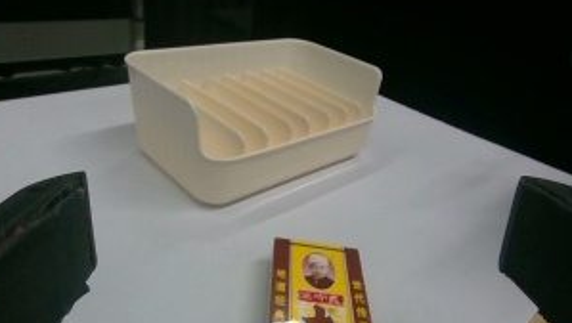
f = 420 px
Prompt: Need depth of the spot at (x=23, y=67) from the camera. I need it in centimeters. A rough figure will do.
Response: 197

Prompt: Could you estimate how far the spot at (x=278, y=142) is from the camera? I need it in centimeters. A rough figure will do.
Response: 37

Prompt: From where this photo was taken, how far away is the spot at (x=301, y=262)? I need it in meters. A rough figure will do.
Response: 0.27

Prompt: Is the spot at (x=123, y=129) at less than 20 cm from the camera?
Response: No

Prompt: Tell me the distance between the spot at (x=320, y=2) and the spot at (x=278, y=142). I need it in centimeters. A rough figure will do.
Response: 105

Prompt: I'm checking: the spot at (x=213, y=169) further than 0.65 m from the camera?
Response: No

